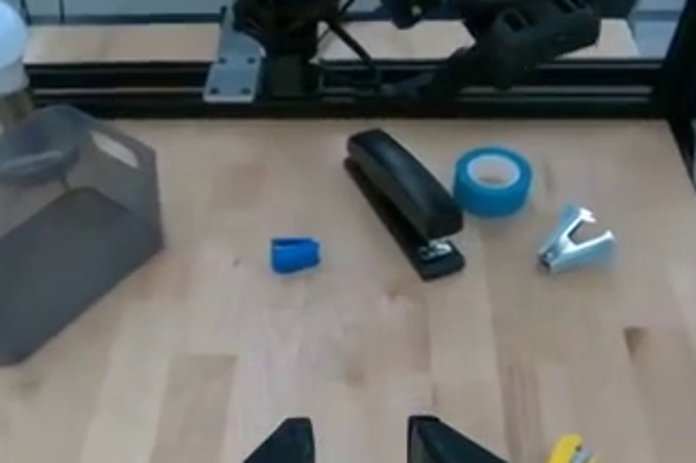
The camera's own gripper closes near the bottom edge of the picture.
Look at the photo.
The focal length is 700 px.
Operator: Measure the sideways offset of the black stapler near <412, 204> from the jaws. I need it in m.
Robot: Maybe 0.08 m right.
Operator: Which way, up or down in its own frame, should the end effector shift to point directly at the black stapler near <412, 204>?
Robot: You'd move down.
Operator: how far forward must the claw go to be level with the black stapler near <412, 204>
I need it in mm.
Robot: 429 mm from the fingertips.
